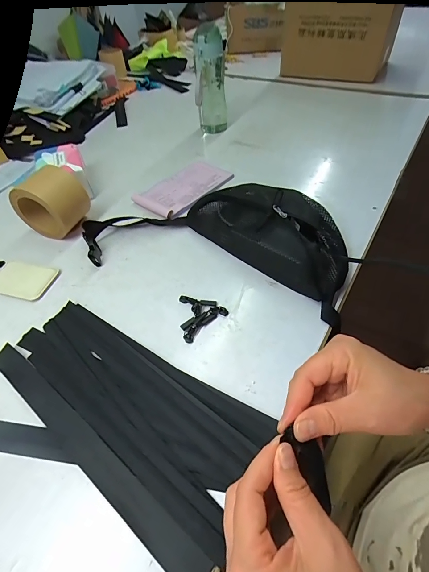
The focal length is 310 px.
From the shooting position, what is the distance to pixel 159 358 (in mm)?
392

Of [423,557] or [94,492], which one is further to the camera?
[94,492]

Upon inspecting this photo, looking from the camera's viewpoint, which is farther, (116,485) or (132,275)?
(132,275)

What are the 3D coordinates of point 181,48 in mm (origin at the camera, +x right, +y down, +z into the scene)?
(-127, -909, 1180)

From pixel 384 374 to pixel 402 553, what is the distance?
162 mm

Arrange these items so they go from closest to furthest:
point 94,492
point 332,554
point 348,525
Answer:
1. point 332,554
2. point 94,492
3. point 348,525

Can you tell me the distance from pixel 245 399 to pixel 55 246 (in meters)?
0.43

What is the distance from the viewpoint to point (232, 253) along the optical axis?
1.644 feet

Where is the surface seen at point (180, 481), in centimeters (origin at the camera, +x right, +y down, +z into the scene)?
(-3.4, 19.5, 30.7)

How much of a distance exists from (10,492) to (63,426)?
7.2cm

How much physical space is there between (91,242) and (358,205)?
1205mm

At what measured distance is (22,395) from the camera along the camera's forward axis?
1.225ft

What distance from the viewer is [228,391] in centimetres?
36.2

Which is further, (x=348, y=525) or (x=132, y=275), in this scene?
(x=132, y=275)

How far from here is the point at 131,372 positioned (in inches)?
15.06

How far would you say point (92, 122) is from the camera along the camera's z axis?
867 mm

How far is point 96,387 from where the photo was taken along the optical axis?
37.5 cm

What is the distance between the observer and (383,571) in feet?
0.84

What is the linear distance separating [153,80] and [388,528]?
1.22 meters

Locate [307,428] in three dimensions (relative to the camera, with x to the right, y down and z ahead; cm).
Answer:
(6.7, 10.3, 22.3)

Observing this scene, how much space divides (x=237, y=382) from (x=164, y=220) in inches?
12.89

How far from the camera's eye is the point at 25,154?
772mm

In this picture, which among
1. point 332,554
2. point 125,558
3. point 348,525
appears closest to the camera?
point 332,554
